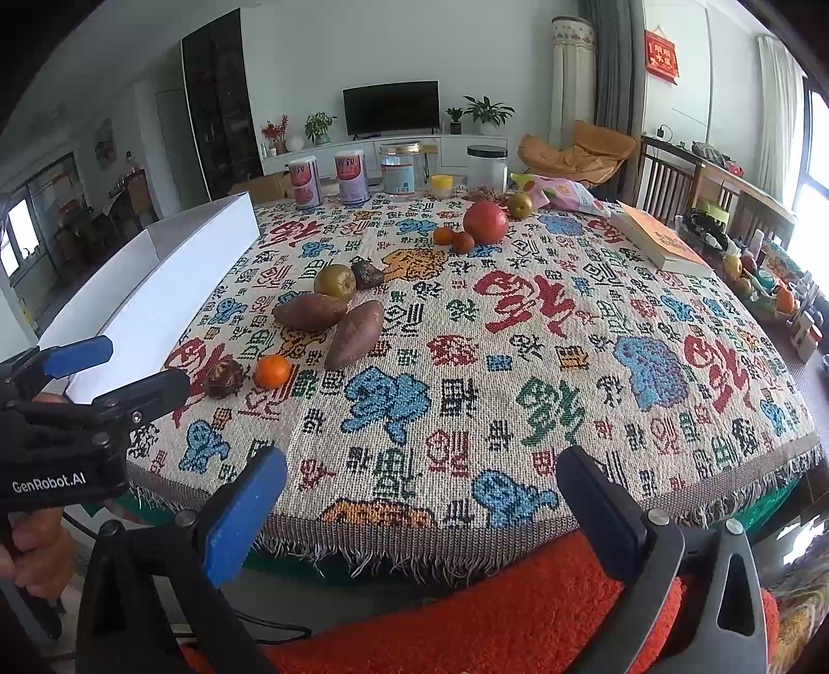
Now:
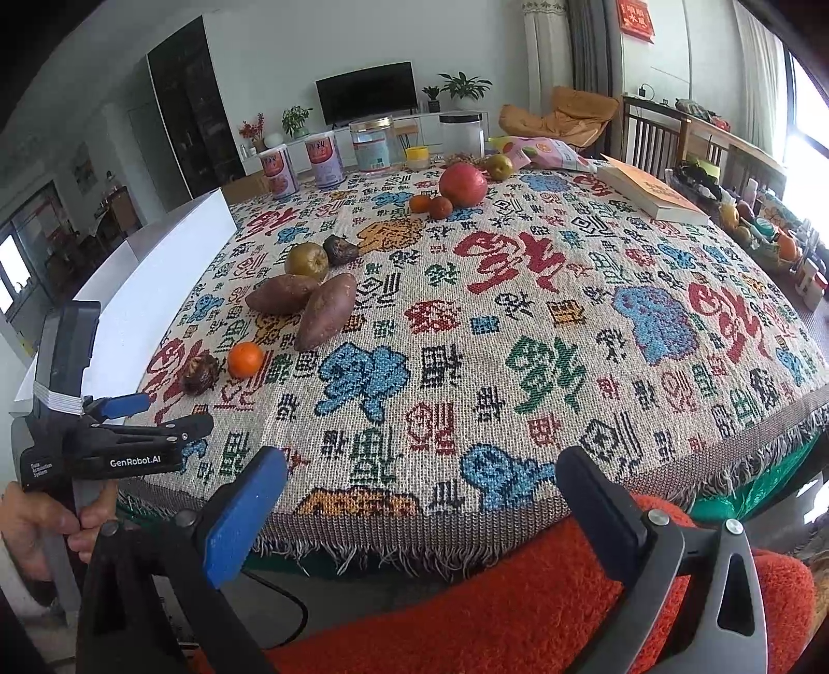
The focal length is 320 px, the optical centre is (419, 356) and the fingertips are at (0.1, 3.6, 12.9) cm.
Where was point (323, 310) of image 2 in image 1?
[354, 335]
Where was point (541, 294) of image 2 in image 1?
[550, 338]
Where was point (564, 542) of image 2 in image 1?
[558, 556]
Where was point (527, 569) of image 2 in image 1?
[526, 576]
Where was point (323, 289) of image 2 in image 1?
[354, 314]
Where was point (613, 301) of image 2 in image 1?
[615, 350]
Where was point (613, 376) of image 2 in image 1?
[608, 419]
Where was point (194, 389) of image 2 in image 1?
[217, 393]
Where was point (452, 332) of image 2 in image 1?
[469, 367]
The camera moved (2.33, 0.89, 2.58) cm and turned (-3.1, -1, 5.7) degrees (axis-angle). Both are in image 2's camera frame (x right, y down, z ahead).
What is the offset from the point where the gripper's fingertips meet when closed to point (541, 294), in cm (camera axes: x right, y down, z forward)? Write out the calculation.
Same point in image 1: (550, 338)
Lens distortion: too large to triangulate
Depth ≈ 27.5 cm
Right of the camera ≈ 11.2 cm
Down from the camera ≈ -5.7 cm
Offset = (right, down, depth) - fingertips = (11.2, -5.7, 27.5) - (0.1, 3.6, 12.9) = (11.1, -9.3, 14.6) cm
Between the fingers? no
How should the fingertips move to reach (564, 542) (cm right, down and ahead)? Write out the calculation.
Same point in image 1: (558, 556)
Lens distortion: too large to triangulate
Depth ≈ 12.7 cm
Right of the camera ≈ 7.2 cm
Down from the camera ≈ 9.2 cm
Offset = (right, down, depth) - fingertips = (7.2, 9.2, 12.7) - (0.1, 3.6, 12.9) = (7.1, 5.6, -0.2) cm
Between the fingers? no
